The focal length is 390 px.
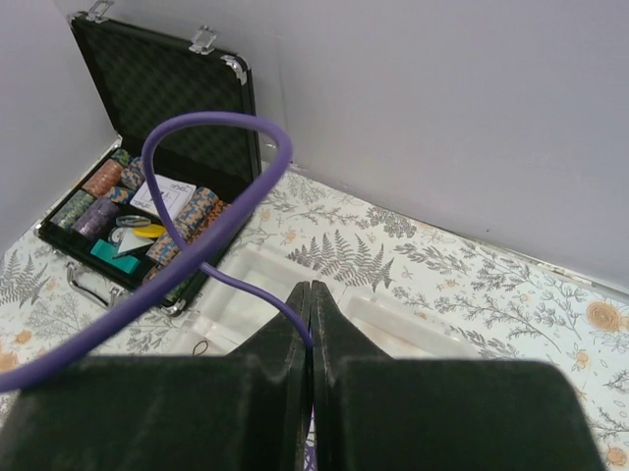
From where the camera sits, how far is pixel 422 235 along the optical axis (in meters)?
0.577

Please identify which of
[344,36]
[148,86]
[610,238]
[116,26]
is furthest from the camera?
[148,86]

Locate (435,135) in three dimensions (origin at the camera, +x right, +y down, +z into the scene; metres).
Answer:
(0.146, -0.126, 0.466)

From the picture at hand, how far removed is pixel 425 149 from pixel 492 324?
24.5 centimetres

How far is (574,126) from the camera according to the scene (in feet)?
1.214

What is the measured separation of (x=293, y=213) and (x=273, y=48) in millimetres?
242

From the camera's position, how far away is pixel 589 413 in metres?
0.443

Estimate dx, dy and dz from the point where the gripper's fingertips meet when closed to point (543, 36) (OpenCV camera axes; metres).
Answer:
(0.195, -0.191, 0.174)

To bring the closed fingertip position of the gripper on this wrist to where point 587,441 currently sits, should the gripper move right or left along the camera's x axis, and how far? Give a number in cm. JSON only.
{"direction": "right", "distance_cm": 2.3}

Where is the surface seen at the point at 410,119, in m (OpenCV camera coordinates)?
(0.115, -0.145, 0.464)

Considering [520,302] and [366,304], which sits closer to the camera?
[366,304]

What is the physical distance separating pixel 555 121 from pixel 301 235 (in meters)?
0.358

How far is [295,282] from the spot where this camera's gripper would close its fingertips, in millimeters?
368

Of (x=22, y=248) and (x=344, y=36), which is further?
(x=22, y=248)

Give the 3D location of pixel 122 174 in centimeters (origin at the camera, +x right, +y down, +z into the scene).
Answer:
(-31.8, -10.9, 63.4)

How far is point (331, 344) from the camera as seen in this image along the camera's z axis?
0.084 metres

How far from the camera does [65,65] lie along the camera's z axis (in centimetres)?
66.2

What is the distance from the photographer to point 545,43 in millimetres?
327

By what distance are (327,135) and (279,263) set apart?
206mm

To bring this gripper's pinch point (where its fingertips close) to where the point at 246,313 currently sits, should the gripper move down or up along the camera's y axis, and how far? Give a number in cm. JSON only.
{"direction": "down", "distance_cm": 8.4}

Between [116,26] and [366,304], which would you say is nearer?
[366,304]

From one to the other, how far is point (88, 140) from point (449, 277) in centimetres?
71.8

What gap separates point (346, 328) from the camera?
0.315 ft

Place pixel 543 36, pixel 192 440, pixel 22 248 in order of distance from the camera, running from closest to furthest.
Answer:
pixel 192 440 < pixel 543 36 < pixel 22 248

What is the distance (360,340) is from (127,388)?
6.2 cm

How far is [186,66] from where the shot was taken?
1.628ft

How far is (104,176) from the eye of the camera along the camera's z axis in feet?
2.101
